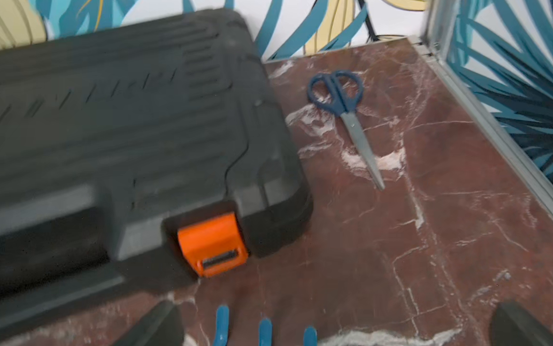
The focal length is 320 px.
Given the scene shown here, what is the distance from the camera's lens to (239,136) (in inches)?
9.91

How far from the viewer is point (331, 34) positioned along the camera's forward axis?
45.5 centimetres

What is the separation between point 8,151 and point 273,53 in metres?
0.305

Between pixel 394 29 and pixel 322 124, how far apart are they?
9.06 inches

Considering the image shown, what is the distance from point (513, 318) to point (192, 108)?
25.4 cm

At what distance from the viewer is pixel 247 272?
0.276m

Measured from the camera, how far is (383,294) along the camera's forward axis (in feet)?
0.809

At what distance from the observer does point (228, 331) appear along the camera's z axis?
25.4 centimetres

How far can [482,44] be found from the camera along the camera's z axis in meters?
0.376

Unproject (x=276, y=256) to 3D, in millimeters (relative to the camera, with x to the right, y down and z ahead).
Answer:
(3, 62, 278)

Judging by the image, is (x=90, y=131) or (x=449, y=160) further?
(x=449, y=160)

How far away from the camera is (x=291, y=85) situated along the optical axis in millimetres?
402

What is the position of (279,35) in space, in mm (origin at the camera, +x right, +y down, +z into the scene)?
(6, -183, 448)

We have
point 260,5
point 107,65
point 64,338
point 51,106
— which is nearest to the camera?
point 64,338

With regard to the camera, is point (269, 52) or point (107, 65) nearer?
point (107, 65)

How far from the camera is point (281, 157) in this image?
9.26 inches

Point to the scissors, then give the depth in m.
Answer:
(350,113), 0.350 m

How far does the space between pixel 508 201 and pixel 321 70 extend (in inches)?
10.19
